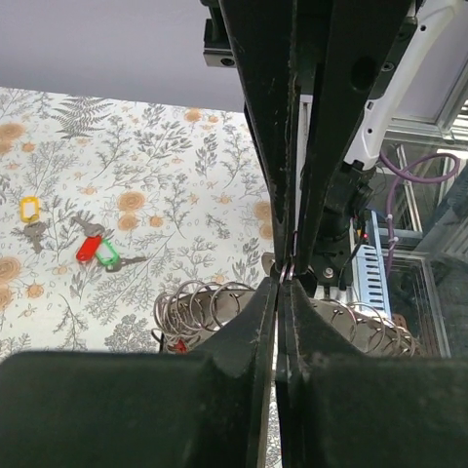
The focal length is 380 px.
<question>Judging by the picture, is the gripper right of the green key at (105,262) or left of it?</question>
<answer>Right.</answer>
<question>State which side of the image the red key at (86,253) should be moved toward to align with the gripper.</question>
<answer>Right.</answer>
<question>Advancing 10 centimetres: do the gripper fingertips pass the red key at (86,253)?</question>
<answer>No.</answer>
